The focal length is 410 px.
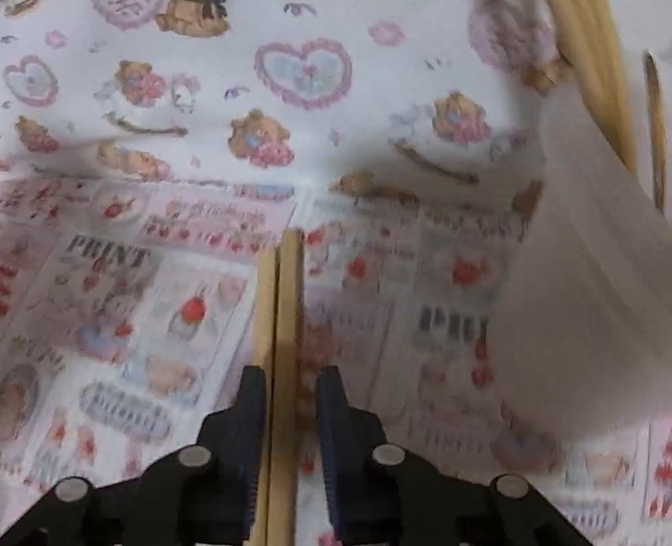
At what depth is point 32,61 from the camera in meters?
0.13

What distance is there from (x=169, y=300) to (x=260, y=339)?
0.05 metres

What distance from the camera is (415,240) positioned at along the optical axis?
17.3 centimetres

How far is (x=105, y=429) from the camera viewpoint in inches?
5.11

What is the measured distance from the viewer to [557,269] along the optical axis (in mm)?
85

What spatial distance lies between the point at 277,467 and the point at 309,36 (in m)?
0.14

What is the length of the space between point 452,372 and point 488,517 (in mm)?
79

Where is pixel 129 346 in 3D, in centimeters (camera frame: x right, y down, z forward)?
(-8.4, 3.0, 14.9)

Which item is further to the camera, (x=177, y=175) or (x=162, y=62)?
(x=177, y=175)

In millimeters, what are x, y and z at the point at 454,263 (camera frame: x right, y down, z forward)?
(50, -4, 167)

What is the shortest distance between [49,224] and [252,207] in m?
0.12

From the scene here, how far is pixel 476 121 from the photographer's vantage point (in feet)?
0.46

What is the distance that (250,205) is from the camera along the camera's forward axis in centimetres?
18.6

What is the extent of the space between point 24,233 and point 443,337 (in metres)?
0.23

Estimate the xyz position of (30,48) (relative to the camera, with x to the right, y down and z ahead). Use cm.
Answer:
(-13.1, -10.1, 12.0)

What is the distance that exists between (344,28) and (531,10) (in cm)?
6.2

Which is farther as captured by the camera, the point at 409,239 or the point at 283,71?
the point at 409,239

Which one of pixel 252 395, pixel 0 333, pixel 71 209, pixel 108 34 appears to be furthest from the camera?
pixel 71 209

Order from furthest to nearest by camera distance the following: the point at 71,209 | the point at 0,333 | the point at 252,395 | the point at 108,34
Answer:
1. the point at 71,209
2. the point at 0,333
3. the point at 108,34
4. the point at 252,395

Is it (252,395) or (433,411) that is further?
(433,411)

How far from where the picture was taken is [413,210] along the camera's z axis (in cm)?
18.2

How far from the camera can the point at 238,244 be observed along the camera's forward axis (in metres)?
0.17

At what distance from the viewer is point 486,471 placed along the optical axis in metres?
0.12
